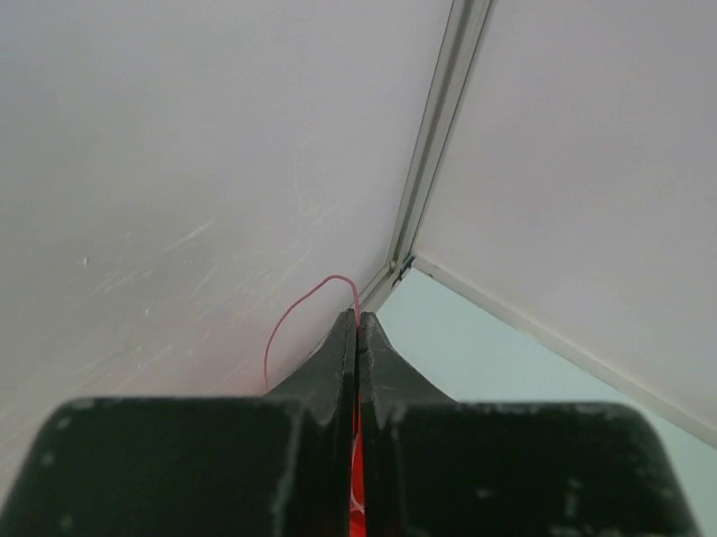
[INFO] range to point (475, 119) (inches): 19.2
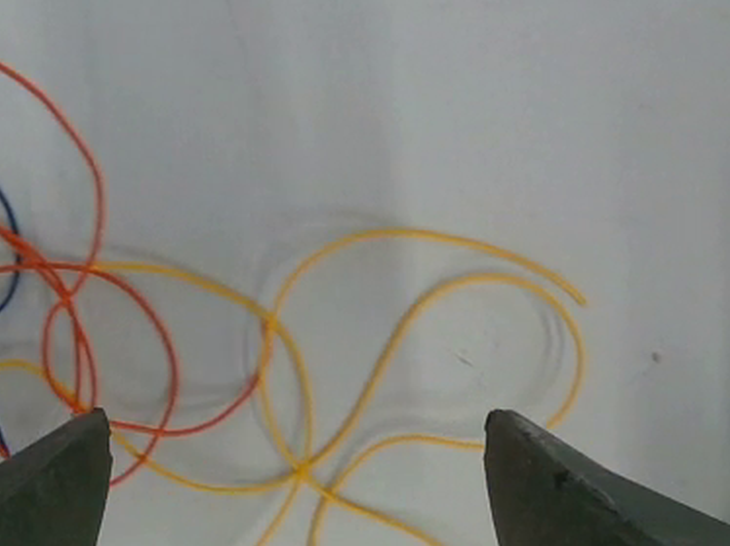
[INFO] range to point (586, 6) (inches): 10.7
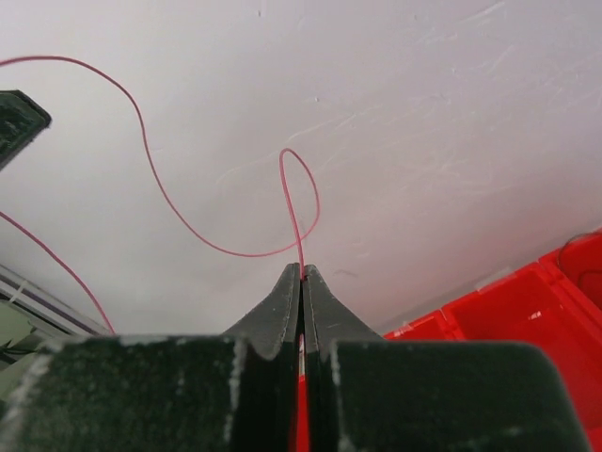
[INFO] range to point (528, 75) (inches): 14.4
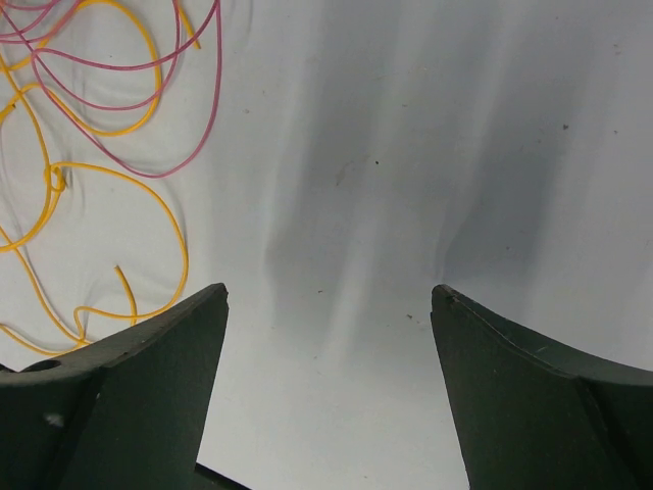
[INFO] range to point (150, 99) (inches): 6.8
